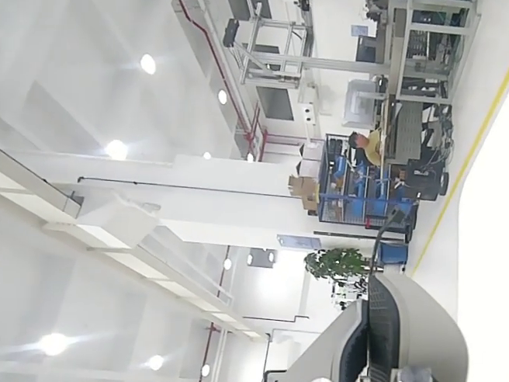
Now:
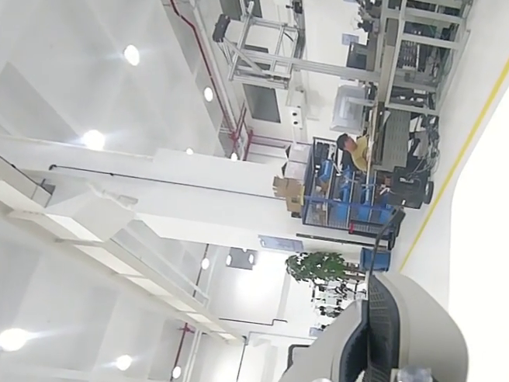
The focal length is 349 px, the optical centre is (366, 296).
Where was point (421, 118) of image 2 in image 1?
[434, 108]
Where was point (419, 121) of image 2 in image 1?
[432, 111]
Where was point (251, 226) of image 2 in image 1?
[270, 226]
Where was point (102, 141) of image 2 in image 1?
[125, 151]
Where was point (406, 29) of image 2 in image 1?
[415, 18]
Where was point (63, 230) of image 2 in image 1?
[93, 239]
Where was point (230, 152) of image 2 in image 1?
[246, 153]
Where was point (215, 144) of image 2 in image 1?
[231, 146]
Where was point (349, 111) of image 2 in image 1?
[360, 106]
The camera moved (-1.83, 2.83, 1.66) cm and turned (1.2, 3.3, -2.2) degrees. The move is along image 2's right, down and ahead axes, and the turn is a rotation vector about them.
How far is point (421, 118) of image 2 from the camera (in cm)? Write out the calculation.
Same point in image 1: (434, 108)
Lens distortion: small
With the camera's turn undone = (434, 108) rotated by (-1.2, -3.3, 2.2) degrees = (420, 121)
Disparity in y = 121 - 118 = 3 px, too small to triangulate
Estimated depth: about 386.2 cm
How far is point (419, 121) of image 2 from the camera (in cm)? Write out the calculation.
Same point in image 1: (432, 111)
Lens distortion: small
With the camera's turn undone = (432, 111) rotated by (-1.2, -3.3, 2.2) degrees = (418, 124)
Disparity in y = 124 - 121 = 3 px, too small to triangulate
Estimated depth: about 394.6 cm
